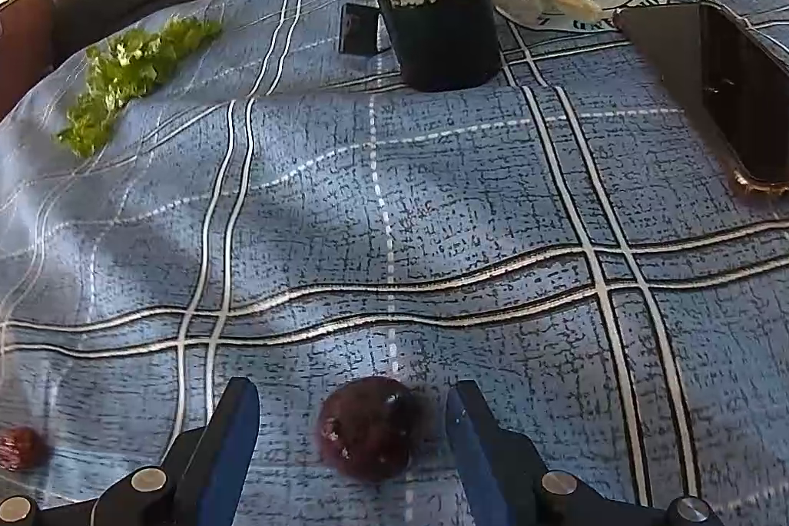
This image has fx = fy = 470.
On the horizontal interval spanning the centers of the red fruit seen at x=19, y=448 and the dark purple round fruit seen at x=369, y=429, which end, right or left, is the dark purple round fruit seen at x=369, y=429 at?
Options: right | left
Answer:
right
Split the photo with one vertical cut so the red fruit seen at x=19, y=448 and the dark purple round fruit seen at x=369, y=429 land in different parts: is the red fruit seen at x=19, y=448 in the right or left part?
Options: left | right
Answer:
left
